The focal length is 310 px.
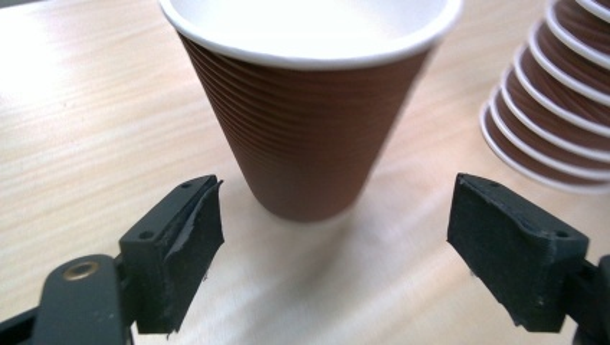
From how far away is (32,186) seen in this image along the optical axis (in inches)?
6.94

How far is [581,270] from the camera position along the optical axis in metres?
0.063

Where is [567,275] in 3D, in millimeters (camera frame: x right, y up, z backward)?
(54, -21, -63)

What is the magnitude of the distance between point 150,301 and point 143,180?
131 mm

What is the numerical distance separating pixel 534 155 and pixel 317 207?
0.130m

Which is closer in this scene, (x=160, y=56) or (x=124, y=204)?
(x=124, y=204)

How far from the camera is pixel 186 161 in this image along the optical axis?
0.189m

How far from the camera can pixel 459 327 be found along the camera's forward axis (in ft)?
0.447

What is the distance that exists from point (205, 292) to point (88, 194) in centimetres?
9.2

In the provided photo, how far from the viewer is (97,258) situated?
0.211 ft

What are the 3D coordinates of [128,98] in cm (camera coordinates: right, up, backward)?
(-12.6, 5.3, -22.3)

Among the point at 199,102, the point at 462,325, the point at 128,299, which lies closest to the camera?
the point at 128,299

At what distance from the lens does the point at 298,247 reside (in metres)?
0.157

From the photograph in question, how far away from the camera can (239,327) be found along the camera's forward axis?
0.442 feet

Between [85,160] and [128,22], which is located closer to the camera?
[85,160]

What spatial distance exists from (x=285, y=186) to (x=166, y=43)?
8.37 inches

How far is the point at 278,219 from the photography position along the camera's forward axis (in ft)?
0.546

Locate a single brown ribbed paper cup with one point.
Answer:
(310, 108)
